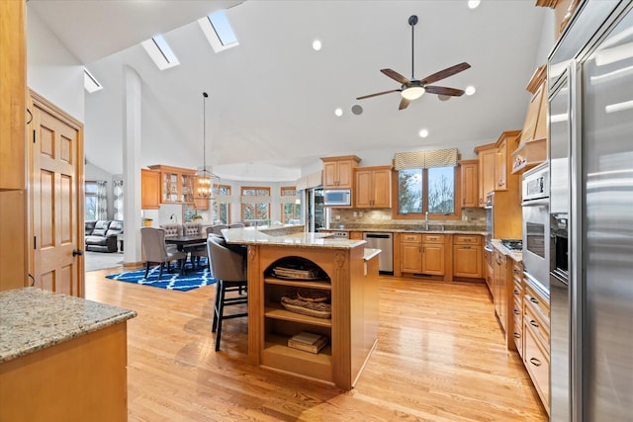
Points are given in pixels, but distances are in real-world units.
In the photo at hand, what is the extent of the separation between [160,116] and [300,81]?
405 cm

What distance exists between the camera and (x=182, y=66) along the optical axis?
600cm

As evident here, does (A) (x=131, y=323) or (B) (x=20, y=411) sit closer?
(B) (x=20, y=411)

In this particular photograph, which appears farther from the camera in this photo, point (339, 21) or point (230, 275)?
point (339, 21)

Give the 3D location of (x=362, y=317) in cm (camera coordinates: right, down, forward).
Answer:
(38, 88, 240)

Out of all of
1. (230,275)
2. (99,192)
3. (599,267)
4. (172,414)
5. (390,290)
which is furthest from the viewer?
(99,192)

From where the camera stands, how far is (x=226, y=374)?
7.58 feet

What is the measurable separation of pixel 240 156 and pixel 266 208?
13.6 feet

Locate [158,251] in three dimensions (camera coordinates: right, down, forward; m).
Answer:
(-2.93, 0.75, 5.38)

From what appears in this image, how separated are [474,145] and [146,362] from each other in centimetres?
614

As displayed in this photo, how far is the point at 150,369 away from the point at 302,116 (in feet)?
17.4

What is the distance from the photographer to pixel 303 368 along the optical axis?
227 cm

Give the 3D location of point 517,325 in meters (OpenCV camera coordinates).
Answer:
(1.71, 0.98, 2.47)

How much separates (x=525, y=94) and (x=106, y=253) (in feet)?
36.3

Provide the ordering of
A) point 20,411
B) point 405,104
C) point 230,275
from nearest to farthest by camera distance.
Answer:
1. point 20,411
2. point 230,275
3. point 405,104

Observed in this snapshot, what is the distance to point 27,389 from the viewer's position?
29.3 inches

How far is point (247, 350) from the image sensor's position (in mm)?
2645

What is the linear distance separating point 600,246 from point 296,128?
6.24 metres

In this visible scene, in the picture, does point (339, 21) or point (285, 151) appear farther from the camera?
point (285, 151)

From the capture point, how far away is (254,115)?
666cm

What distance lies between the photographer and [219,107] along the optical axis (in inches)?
263

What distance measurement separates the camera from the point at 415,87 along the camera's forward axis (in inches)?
134

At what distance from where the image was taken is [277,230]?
370 cm
